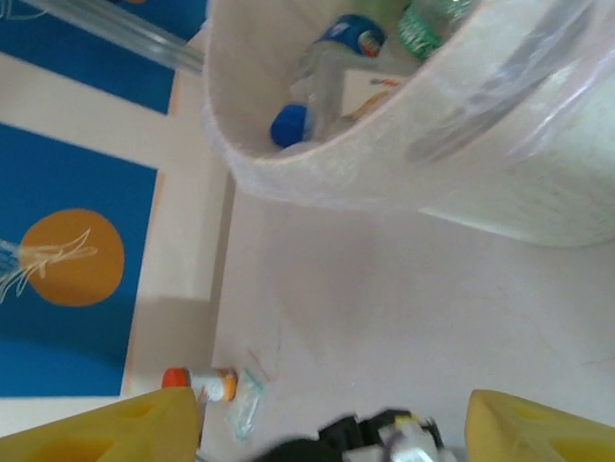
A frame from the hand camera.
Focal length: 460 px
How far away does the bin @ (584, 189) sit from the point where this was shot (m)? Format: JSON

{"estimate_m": 0.262}

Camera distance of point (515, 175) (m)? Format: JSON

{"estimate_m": 0.230}

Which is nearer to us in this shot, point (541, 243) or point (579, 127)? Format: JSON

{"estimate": "point (579, 127)"}

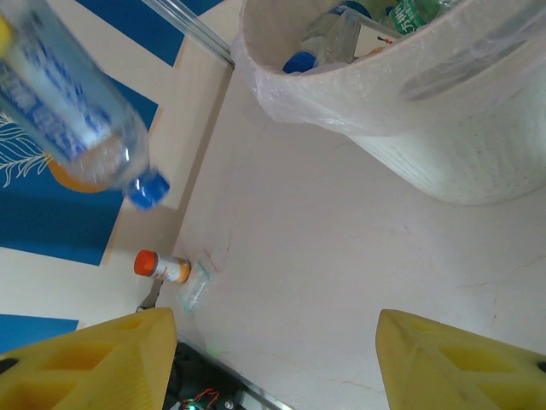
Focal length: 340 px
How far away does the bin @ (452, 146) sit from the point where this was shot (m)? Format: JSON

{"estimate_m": 0.264}

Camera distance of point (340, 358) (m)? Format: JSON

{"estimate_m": 0.445}

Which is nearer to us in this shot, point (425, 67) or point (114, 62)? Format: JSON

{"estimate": "point (425, 67)"}

